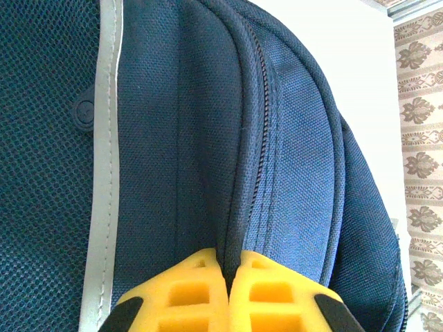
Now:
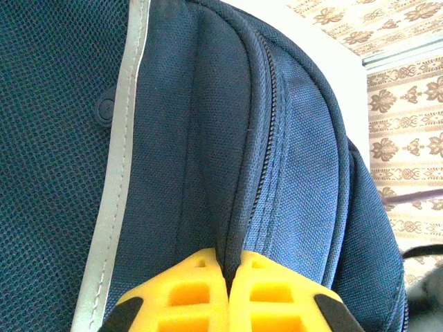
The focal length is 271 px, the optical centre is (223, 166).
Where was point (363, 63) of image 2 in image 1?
[389, 14]
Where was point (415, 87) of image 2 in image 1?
out of view
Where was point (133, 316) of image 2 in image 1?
on the gripper
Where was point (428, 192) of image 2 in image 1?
out of view
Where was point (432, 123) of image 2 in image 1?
out of view
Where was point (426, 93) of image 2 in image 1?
out of view
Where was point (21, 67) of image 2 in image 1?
out of view
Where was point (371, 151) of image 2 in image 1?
[401, 113]
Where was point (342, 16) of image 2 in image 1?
out of view
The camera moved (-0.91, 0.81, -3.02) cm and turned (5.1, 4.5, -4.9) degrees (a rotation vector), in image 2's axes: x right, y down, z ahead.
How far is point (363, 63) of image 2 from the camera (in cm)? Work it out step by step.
In image 1: (389, 14)
Lens distortion: small
Without the rotation = (389, 14) rotated by (-5.1, -4.5, 4.9) degrees = (365, 62)
Parallax in x = 365 − 363 = 2 px, too small to triangulate
Estimated depth ≈ 78.5 cm
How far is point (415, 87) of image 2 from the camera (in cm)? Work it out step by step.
In image 1: out of view, so can't triangulate
Estimated depth ≈ 71.1 cm
